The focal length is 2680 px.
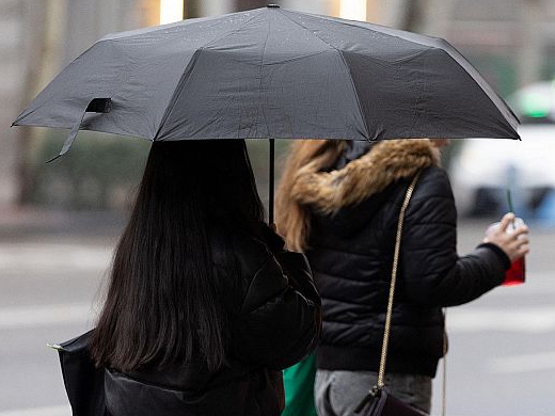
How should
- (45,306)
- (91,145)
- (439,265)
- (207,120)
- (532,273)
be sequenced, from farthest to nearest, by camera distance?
(91,145) > (532,273) > (45,306) > (439,265) > (207,120)

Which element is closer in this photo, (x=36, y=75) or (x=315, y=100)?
(x=315, y=100)

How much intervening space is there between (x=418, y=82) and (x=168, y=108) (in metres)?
0.86

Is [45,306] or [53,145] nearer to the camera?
[45,306]

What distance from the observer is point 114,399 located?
660 cm

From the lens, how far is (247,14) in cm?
717

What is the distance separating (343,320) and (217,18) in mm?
1584

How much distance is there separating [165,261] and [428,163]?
213 cm

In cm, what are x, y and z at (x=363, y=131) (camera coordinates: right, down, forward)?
(20, -18, 637)

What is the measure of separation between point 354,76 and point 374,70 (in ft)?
0.59

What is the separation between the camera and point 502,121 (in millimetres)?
7066

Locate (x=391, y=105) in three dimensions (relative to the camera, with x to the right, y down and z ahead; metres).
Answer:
(0.28, -0.26, 6.71)

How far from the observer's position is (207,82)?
21.1 feet

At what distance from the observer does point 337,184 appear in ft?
27.7

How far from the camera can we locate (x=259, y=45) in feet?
21.8

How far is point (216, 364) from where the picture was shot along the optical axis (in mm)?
6329

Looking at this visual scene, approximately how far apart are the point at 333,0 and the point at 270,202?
4658cm

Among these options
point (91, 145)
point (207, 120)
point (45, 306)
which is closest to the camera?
point (207, 120)

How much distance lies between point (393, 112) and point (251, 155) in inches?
1260

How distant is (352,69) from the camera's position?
6.60 meters

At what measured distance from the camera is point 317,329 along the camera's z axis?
22.0 feet

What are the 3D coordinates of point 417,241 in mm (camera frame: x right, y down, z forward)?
(430, 103, 8208)

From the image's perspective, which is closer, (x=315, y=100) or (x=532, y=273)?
(x=315, y=100)
